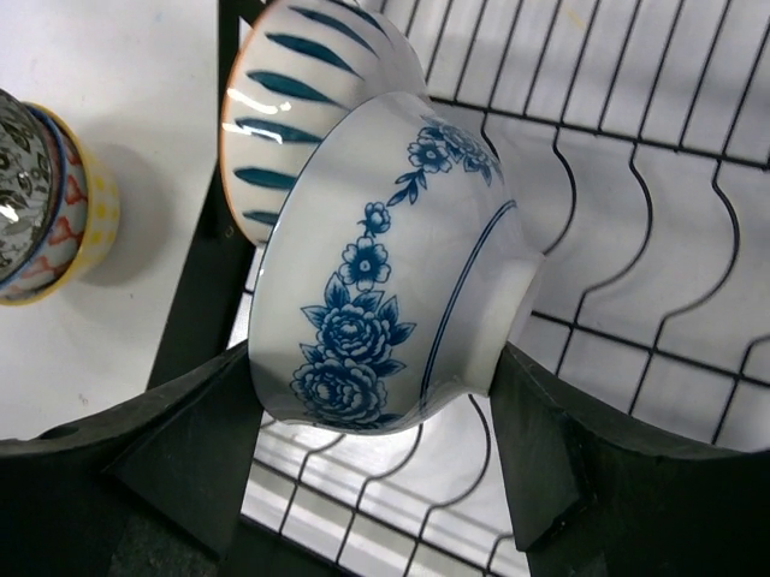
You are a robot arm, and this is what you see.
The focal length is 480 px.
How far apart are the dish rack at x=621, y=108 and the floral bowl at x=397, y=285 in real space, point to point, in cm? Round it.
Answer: 17 cm
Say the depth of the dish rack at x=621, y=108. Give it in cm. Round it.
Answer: 22 cm
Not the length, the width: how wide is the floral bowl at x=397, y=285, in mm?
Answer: 64 mm
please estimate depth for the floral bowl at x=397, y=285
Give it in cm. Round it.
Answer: 11 cm
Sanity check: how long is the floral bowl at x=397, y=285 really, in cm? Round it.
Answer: 9 cm
